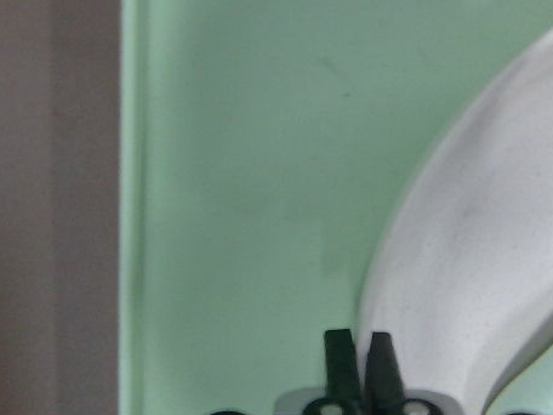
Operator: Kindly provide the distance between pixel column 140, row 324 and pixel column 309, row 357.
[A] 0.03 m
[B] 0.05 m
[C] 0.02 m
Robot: [B]
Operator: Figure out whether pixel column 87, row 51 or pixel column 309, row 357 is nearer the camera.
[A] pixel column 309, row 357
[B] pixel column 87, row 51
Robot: [B]
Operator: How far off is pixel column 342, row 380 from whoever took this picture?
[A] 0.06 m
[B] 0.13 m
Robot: [B]
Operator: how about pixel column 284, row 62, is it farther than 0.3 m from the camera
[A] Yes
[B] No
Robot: [B]
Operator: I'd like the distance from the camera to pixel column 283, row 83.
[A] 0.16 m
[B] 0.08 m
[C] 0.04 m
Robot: [A]
